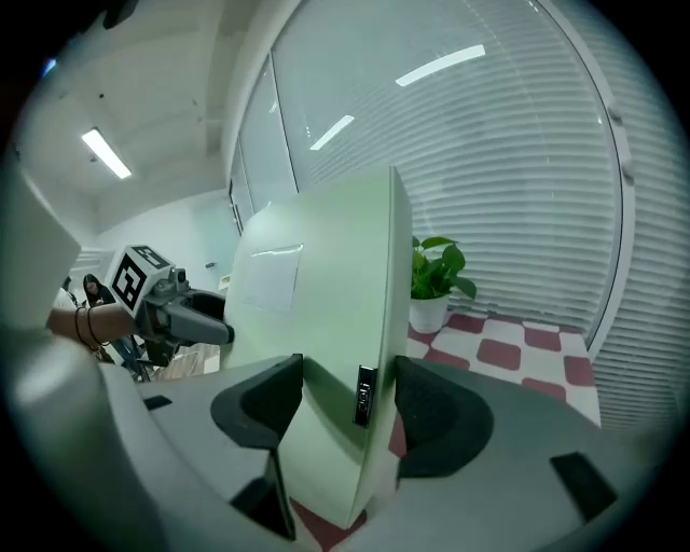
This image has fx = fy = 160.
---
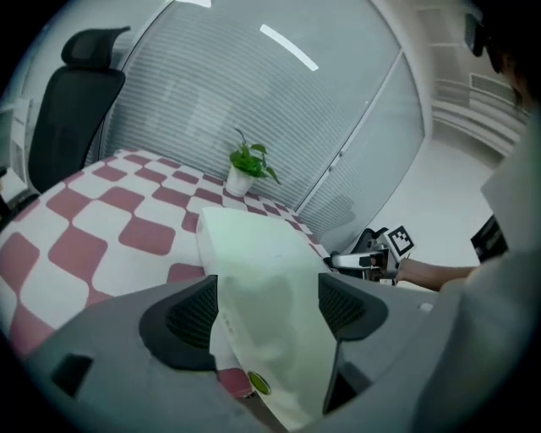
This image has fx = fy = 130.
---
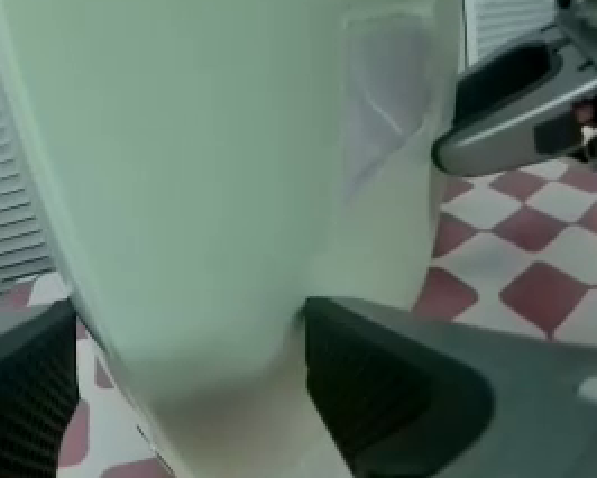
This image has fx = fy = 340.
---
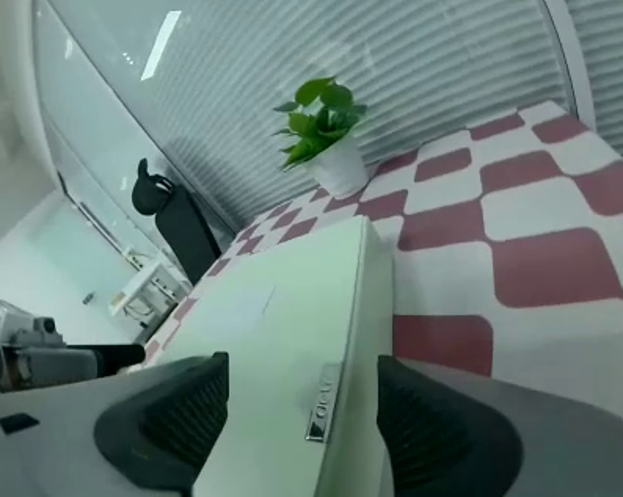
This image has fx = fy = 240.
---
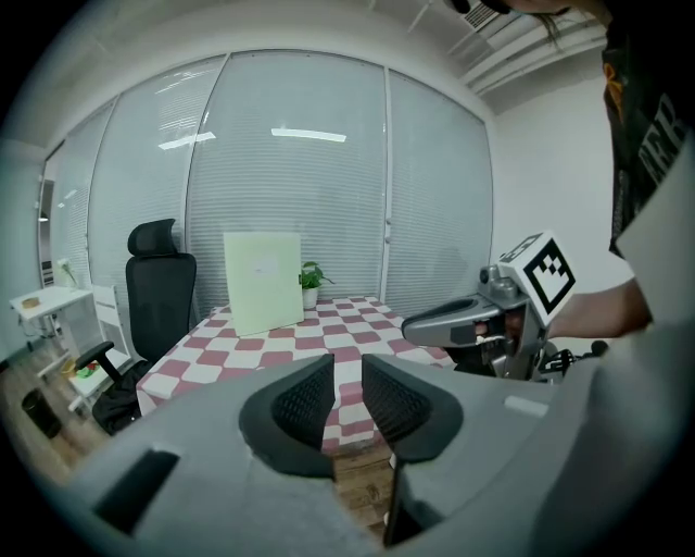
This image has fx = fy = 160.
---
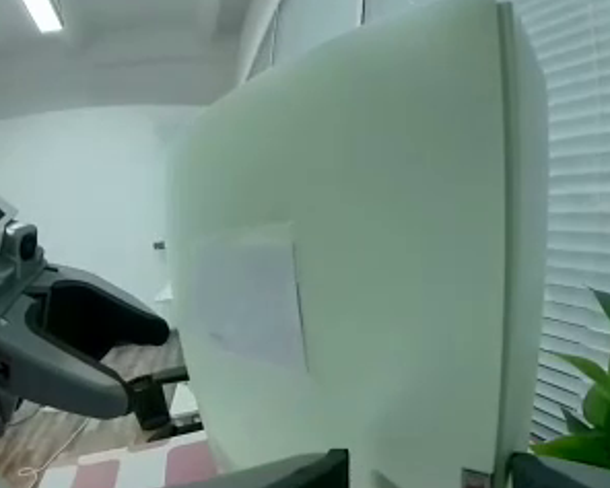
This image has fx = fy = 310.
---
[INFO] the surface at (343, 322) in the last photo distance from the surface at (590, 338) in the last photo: 34 cm.
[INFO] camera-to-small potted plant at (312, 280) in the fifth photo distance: 73 cm.
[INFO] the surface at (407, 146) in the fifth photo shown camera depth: 85 cm.
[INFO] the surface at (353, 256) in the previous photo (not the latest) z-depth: 91 cm.
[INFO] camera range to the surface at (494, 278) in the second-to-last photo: 16 cm.
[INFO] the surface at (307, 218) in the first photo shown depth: 12 cm.
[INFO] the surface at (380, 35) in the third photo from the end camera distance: 33 cm.
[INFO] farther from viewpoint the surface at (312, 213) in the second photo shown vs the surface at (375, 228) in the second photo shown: The surface at (375, 228) in the second photo shown.
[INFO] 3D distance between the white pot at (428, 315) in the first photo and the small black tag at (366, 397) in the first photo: 29 cm.
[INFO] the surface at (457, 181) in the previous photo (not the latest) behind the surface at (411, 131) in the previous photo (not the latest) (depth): 16 cm.
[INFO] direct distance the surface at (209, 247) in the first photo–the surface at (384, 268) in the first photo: 392 cm.
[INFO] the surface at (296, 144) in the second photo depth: 57 cm.
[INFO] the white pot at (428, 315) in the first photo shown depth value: 32 cm.
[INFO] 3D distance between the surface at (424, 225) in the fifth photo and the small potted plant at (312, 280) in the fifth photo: 78 cm.
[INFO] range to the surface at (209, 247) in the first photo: 274 cm.
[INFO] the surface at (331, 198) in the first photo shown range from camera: 12 cm.
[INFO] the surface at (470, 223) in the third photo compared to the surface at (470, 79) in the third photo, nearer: The surface at (470, 79) in the third photo.
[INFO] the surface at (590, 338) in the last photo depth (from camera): 24 cm.
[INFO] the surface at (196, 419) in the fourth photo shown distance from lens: 7 cm.
